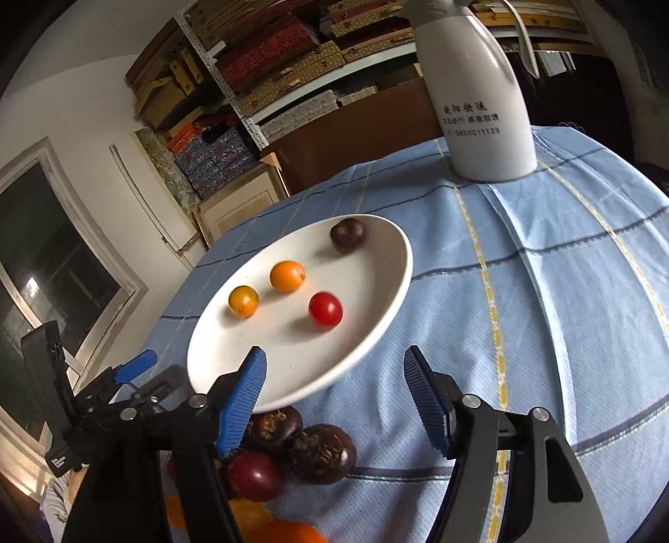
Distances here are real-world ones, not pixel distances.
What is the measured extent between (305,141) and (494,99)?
1.001m

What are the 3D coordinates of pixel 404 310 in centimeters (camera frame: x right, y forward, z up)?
(5.6, 20.5, -2.1)

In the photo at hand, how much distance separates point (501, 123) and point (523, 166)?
0.068 meters

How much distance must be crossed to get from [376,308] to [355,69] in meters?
1.077

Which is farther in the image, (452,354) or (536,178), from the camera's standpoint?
(536,178)

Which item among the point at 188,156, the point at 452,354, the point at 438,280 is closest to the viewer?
the point at 452,354

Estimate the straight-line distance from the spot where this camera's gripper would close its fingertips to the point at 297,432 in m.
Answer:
0.067

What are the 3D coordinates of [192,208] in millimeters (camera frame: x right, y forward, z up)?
(-893, 1373, 472)

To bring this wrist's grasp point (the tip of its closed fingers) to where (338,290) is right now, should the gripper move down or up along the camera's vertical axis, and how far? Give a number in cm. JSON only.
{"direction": "up", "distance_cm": 3.1}

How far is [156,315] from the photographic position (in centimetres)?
111.7

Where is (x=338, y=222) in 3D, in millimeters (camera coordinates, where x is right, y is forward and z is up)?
(3, 318, 79)

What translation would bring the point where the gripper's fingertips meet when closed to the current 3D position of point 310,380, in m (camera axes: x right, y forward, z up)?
(-0.020, 0.054, -0.035)

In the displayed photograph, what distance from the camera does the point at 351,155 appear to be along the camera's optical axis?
103.6 centimetres

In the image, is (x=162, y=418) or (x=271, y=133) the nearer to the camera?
(x=162, y=418)

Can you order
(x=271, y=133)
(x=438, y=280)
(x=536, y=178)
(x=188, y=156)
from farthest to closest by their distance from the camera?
(x=188, y=156), (x=271, y=133), (x=536, y=178), (x=438, y=280)

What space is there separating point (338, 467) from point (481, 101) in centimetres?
37.3

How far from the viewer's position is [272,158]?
3.530ft

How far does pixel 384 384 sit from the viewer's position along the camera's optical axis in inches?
6.50

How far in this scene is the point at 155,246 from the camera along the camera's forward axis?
1.163 metres

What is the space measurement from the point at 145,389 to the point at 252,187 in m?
1.203

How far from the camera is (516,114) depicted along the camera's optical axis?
206 millimetres

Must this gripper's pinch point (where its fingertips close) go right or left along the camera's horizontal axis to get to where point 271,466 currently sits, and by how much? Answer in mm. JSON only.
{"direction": "left", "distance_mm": 43}

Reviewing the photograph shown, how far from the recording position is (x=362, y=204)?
40.1 cm

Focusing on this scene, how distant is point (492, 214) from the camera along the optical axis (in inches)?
9.24

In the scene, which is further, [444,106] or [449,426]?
[444,106]

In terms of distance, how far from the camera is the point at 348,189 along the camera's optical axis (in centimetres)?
48.1

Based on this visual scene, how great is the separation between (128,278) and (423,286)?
1.458 m
